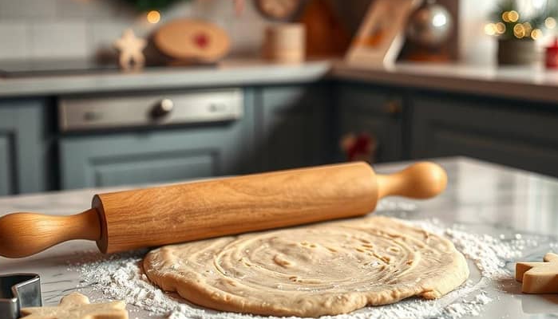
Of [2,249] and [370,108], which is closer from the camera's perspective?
[2,249]

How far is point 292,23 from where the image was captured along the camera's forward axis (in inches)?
131

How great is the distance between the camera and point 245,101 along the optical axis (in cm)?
260

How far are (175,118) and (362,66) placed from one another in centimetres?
66

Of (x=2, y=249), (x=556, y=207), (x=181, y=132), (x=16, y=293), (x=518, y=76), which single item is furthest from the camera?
(x=181, y=132)

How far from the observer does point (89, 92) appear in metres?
2.33

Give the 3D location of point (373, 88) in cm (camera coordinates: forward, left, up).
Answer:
(261, -32, 24)

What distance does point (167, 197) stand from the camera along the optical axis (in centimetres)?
93

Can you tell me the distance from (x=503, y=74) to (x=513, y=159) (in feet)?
0.88

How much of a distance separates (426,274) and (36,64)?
6.85ft

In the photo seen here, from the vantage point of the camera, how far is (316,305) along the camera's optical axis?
720mm

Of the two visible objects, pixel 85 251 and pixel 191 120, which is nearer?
pixel 85 251

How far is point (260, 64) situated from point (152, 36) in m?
0.55

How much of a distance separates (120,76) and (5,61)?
24.6 inches

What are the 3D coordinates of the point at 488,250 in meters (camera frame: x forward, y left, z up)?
(0.91, -0.24, -0.11)

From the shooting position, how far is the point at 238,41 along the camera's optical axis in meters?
3.19

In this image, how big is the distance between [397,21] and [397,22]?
0.03ft

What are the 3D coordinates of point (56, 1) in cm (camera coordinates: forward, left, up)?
(288, 81, 57)

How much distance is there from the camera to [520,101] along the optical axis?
206 centimetres

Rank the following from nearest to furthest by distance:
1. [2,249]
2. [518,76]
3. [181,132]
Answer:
[2,249] → [518,76] → [181,132]

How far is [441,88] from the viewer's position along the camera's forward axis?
2300 millimetres

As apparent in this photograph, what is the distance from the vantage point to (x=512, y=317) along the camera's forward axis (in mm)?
712

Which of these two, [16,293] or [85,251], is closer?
[16,293]
